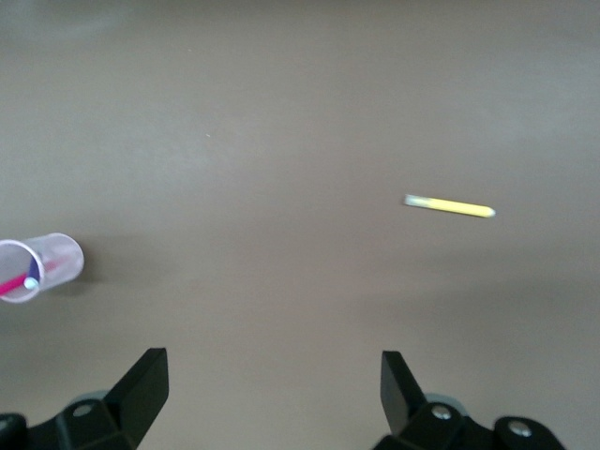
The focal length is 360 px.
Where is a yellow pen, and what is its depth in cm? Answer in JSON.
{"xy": [450, 207], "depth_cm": 56.1}
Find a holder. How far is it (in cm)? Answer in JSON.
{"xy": [59, 256], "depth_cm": 54.9}
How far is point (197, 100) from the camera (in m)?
0.57
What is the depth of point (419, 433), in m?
0.10
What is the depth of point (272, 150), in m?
0.57
